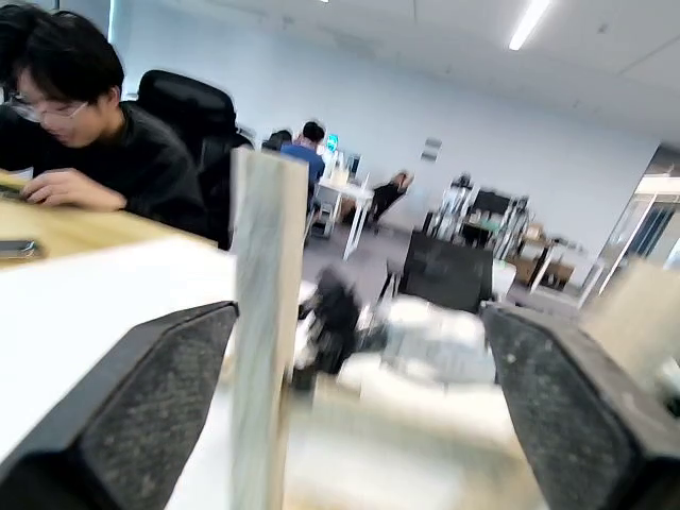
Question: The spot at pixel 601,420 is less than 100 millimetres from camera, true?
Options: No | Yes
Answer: Yes

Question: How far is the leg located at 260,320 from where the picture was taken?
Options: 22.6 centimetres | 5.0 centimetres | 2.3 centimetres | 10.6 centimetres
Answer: 10.6 centimetres

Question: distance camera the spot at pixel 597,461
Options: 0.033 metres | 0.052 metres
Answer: 0.052 metres

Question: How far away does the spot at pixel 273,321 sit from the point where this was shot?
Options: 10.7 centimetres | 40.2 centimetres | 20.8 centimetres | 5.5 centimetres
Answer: 10.7 centimetres

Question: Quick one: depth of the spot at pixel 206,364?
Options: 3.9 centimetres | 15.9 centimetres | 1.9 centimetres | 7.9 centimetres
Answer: 7.9 centimetres

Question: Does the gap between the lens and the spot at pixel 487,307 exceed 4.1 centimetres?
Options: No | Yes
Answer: Yes

